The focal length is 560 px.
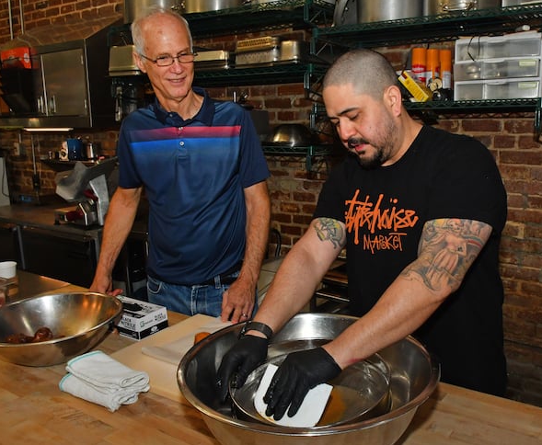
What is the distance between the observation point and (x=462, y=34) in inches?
106

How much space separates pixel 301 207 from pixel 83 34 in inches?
77.9

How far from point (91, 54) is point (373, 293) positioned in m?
3.02

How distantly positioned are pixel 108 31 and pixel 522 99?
9.13 ft

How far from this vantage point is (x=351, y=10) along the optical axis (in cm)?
271

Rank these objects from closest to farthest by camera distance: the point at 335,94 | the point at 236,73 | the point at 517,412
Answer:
the point at 517,412
the point at 335,94
the point at 236,73

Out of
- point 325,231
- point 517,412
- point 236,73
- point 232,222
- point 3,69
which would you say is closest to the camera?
point 517,412

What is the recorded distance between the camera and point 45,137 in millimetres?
4903

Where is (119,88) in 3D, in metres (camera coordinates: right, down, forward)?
(-1.01, -0.89, 3.72)

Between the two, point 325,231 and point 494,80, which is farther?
point 494,80

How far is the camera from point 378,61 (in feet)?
4.68

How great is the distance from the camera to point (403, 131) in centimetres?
152

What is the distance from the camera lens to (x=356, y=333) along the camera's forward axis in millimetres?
1133

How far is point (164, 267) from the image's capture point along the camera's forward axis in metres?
2.13

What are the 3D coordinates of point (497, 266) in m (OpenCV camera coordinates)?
(0.62, 0.12, 1.53)

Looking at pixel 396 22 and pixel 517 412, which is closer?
pixel 517 412

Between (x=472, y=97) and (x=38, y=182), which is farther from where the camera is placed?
(x=38, y=182)

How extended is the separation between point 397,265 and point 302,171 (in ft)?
6.27

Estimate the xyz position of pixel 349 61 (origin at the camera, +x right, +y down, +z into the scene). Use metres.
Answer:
(0.20, -0.41, 1.41)

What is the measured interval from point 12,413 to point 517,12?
2245mm

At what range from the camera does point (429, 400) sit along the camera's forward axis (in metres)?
1.22

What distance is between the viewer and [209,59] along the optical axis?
10.2 ft

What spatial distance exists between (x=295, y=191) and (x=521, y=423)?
2408 mm
